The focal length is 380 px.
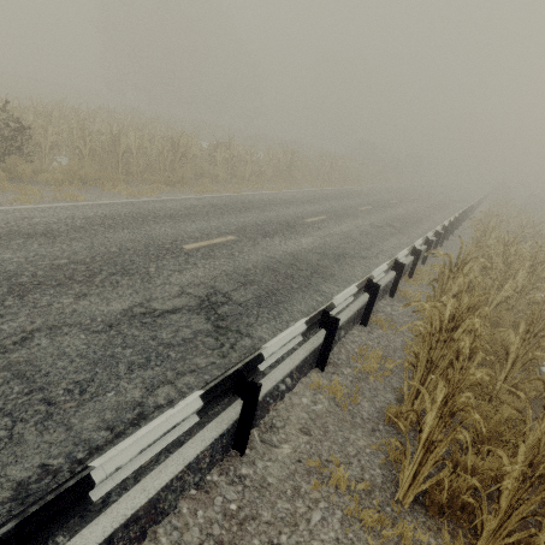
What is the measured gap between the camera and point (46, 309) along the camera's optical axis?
517 cm

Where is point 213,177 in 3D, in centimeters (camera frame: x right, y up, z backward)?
(-262, 430, -1770)

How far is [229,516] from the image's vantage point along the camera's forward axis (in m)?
3.31

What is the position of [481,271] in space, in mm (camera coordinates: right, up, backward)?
(5368, 32, -9524)

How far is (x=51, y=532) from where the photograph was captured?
2.34 meters

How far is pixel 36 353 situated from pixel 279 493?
9.89ft

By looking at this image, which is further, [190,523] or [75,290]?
[75,290]

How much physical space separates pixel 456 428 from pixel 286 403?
211cm

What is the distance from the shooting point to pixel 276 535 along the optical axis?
128 inches

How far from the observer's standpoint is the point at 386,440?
4541 millimetres

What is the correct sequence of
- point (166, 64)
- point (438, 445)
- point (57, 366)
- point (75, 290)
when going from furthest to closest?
point (166, 64) > point (75, 290) > point (57, 366) > point (438, 445)

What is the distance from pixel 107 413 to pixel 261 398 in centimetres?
166

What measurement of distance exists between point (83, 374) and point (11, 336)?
3.45 feet

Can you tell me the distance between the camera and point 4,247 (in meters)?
6.61

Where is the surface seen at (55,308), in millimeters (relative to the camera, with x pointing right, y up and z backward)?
(-2829, -476, -5246)

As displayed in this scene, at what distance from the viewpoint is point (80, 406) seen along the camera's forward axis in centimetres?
387

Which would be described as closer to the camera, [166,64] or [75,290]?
[75,290]

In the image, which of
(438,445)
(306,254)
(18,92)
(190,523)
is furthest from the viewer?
(18,92)

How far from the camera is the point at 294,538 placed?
3250 mm

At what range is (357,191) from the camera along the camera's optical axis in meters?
24.5

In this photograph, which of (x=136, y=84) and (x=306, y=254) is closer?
(x=306, y=254)
